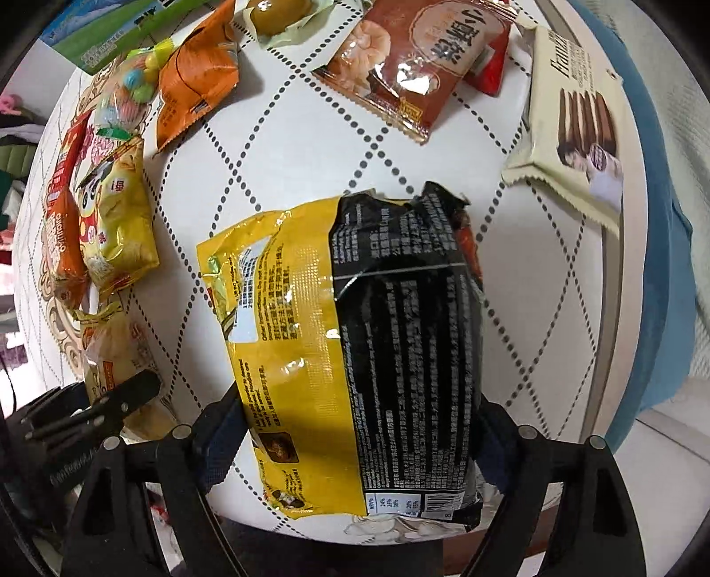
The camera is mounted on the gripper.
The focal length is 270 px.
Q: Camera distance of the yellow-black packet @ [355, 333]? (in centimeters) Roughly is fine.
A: 7 cm
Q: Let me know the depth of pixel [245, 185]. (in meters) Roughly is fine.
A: 0.11 m
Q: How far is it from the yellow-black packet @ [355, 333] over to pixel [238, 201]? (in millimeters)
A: 87 mm
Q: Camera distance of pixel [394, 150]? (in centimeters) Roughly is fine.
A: 10 cm
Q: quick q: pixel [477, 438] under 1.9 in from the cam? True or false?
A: False
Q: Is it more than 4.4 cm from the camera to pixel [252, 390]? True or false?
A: True
